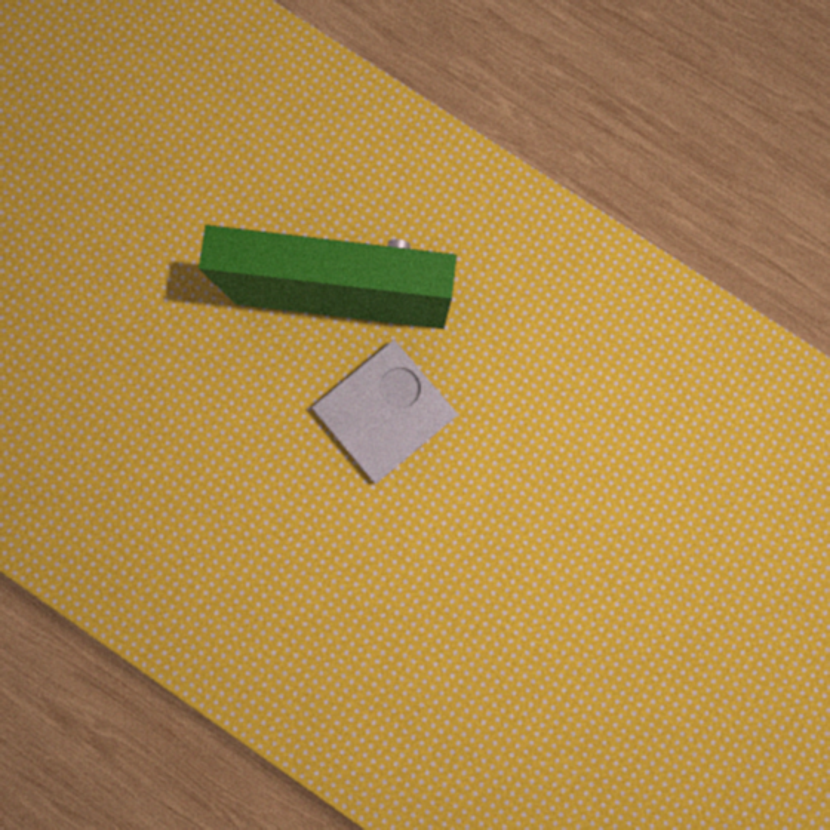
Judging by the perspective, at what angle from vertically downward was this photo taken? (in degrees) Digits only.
6

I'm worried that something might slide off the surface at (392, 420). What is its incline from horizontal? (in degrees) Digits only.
0

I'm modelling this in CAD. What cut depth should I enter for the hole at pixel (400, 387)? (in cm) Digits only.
0.6

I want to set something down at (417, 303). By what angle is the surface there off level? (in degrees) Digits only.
90

